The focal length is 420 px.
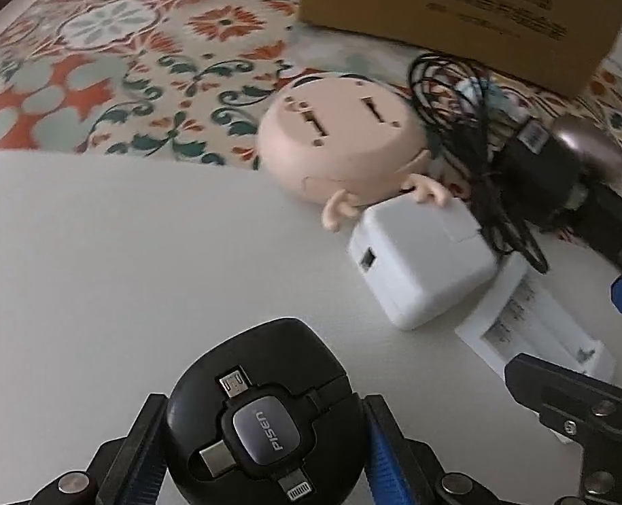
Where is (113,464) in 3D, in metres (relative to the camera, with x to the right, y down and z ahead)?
(-0.043, 0.046, 0.076)

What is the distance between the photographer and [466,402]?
0.145 meters

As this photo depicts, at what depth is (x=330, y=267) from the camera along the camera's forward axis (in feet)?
0.545

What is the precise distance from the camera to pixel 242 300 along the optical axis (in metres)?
0.153

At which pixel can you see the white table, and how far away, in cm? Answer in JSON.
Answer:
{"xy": [31, 279], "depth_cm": 14.4}

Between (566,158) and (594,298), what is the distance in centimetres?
7.5

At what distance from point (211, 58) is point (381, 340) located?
0.627ft

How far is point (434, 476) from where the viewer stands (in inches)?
3.16

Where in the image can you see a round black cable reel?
(265, 427)

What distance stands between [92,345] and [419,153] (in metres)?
0.145

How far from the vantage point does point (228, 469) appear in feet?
0.284

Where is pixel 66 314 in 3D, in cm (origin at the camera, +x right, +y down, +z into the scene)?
(-9.3, 2.2, 13.9)

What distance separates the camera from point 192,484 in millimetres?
86

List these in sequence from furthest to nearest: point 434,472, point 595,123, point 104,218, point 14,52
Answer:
1. point 595,123
2. point 14,52
3. point 104,218
4. point 434,472

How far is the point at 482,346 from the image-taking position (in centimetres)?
15.3

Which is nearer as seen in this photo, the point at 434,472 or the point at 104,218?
the point at 434,472

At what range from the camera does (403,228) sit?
14.6cm

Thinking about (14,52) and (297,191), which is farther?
(14,52)

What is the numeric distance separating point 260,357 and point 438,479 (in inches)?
2.10

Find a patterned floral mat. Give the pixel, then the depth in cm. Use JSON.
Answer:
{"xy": [107, 61], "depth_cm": 22.3}
